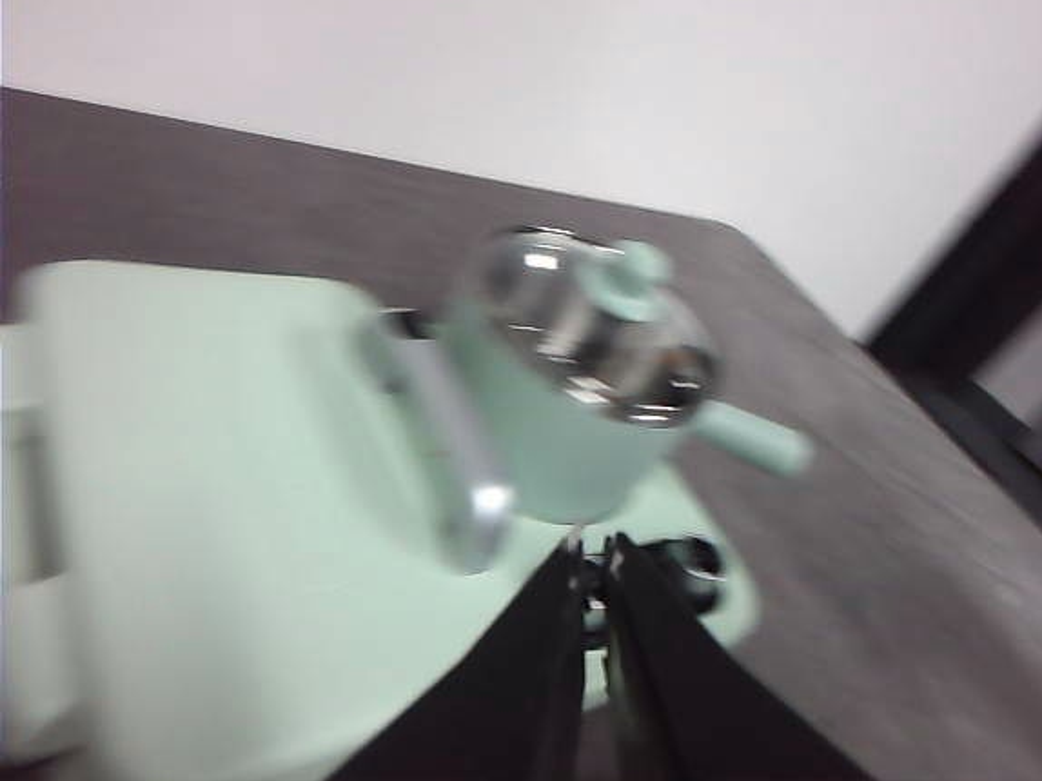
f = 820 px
[request] Estimate the camera's range to the lid at x=587, y=309. A rough figure will do. Say it as you would aloud.
[reply] Forty-five centimetres.
[request] Tell me how long the lid at x=587, y=309 is, end to end. A rough figure will do. Say it as you would aloud.
[reply] Fifteen centimetres.
